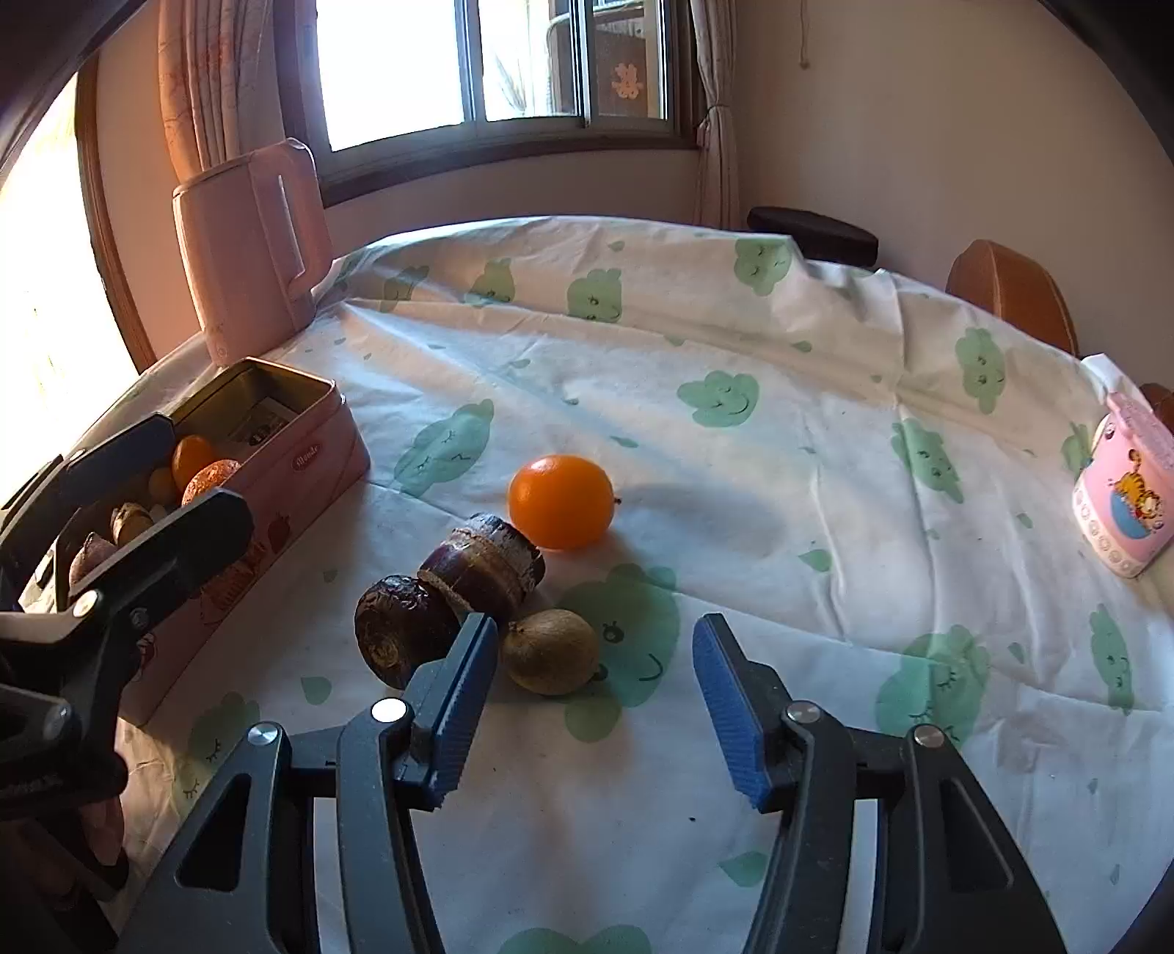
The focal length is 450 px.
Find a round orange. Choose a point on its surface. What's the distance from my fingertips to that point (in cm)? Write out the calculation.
Where the fingertips would meet: at (595, 630), depth ≈ 12.9 cm
Round orange: at (560, 498), depth ≈ 15.5 cm
Forward = object depth - fingertip depth = 15.5 - 12.9 = 2.6 cm
Right of the fingertips ≈ -1.2 cm
Down from the fingertips ≈ -3.9 cm
Straight-line distance = sqrt(forward^2 + right^2 + down^2) = sqrt(2.6^2 + (-1.2)^2 + (-3.9)^2) = 4.8 cm
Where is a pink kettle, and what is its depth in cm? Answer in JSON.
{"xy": [263, 269], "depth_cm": 30.5}
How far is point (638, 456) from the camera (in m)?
0.205
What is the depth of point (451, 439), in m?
0.219
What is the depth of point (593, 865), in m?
0.094
